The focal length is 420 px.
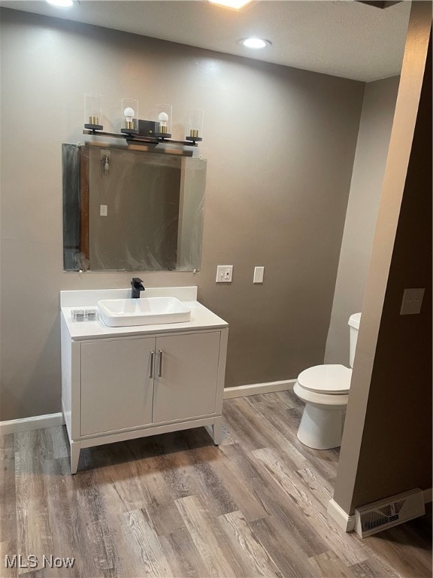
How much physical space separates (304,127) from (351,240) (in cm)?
90

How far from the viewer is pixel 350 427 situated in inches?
78.6

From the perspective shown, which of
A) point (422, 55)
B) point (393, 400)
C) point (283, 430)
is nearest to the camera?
point (422, 55)

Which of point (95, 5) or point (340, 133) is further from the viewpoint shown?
point (340, 133)

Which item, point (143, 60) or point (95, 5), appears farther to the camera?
point (143, 60)

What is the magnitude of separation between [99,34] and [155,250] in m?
1.23

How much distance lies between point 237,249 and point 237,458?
136cm

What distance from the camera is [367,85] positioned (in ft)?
9.86

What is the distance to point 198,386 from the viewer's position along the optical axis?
2479 mm

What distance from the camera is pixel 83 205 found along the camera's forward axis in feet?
8.06

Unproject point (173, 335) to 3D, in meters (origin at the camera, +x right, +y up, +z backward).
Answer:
(-0.24, -0.25, -2.33)

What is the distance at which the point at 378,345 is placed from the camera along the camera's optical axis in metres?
1.84

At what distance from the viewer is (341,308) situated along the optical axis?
10.9ft

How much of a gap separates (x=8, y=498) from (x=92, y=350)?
811 millimetres

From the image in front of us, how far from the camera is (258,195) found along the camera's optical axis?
292cm

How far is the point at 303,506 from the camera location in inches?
85.6

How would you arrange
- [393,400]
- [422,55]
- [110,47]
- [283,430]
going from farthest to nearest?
[283,430] → [110,47] → [393,400] → [422,55]

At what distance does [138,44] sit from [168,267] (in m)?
1.30

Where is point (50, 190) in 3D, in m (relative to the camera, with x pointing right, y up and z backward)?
(-0.93, 0.55, -2.38)

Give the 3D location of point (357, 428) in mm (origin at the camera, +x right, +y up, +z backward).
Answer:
(651, -644, -1956)

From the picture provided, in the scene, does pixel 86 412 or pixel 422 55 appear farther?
pixel 86 412

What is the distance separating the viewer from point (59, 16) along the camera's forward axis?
2186 millimetres

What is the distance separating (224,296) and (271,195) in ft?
2.57
